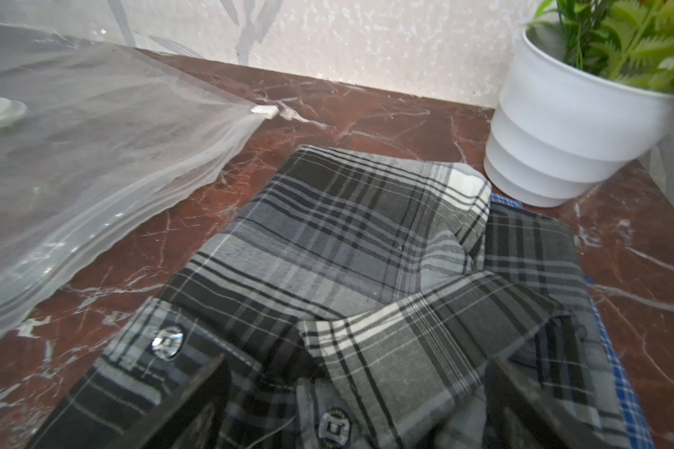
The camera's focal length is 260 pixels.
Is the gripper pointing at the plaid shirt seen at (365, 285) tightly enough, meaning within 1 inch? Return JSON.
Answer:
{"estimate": true}
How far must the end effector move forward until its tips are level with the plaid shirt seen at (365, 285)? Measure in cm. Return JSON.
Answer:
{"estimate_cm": 5.6}
